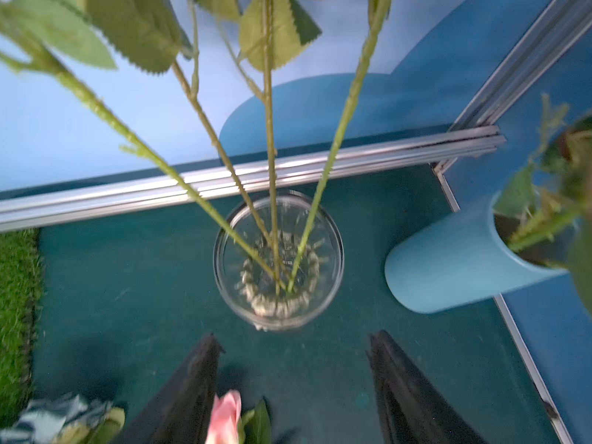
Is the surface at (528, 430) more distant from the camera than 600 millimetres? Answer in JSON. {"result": false}
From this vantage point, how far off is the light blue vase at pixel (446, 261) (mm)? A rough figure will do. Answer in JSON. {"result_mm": 271}
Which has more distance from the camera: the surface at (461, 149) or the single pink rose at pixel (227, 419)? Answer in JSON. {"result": "surface at (461, 149)"}
